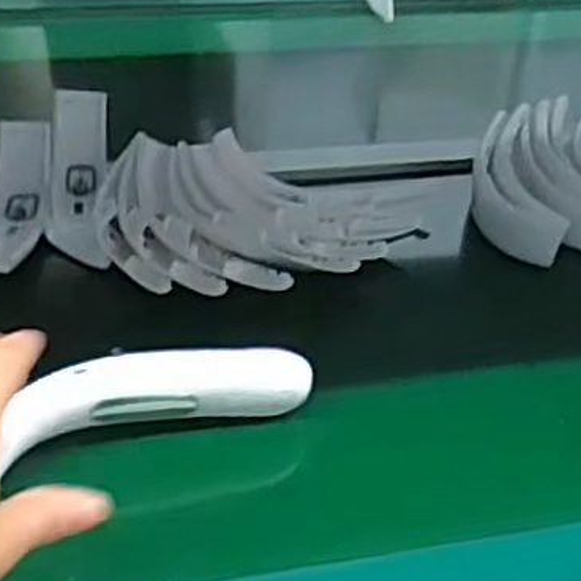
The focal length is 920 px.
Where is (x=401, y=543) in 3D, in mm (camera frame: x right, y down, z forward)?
(68, 154, 559)

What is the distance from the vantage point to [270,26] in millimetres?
1480

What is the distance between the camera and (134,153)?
0.71 meters

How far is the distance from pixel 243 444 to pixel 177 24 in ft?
2.54

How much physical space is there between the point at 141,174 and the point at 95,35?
0.56m

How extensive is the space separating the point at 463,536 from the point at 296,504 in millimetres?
103

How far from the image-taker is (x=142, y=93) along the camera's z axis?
1.24 m

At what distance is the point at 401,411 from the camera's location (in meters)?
0.57

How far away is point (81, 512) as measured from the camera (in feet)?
1.04

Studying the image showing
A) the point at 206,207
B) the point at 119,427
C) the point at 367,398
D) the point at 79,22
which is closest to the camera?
the point at 119,427

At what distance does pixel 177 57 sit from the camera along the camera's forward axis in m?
1.22

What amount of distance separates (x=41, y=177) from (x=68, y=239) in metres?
0.07

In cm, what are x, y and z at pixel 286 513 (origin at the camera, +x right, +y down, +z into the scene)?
(-0.2, 13.8, 57.0)

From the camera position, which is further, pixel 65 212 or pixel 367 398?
pixel 65 212

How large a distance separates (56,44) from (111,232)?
622 millimetres

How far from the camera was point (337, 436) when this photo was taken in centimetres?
57.6

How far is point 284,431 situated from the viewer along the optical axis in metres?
0.58

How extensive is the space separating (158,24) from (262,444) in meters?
0.78

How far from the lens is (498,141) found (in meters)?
0.75

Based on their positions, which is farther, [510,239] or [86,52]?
[86,52]

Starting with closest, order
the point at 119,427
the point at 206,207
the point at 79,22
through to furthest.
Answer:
the point at 119,427, the point at 206,207, the point at 79,22

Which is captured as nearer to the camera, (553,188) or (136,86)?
(553,188)

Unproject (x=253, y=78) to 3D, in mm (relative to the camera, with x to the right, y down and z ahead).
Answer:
(-67, -381, 1659)
